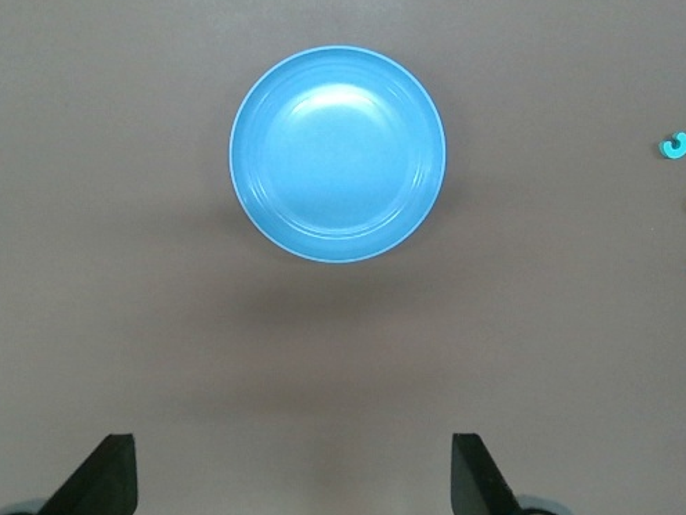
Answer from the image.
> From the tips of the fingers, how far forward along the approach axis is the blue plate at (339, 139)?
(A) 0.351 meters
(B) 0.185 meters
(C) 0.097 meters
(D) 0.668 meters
(A)
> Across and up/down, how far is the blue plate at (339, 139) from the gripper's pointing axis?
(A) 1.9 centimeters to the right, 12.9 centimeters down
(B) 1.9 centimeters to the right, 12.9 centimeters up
(B)
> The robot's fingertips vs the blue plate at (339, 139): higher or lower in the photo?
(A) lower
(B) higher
(A)
